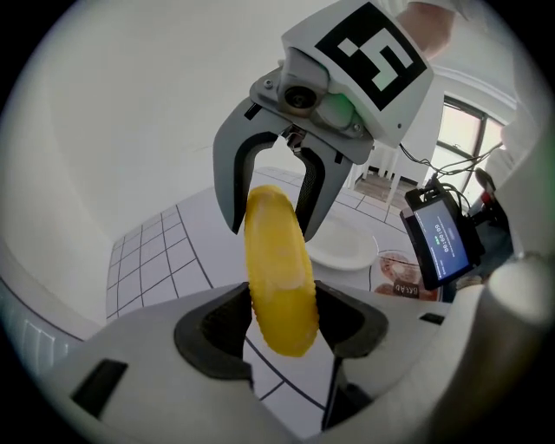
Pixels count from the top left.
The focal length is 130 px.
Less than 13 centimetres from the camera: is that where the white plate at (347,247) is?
No

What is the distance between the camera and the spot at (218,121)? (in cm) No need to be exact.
31

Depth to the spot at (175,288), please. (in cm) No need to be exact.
15

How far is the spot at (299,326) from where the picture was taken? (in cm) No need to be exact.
6

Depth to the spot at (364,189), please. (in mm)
1697

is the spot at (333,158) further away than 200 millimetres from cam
No

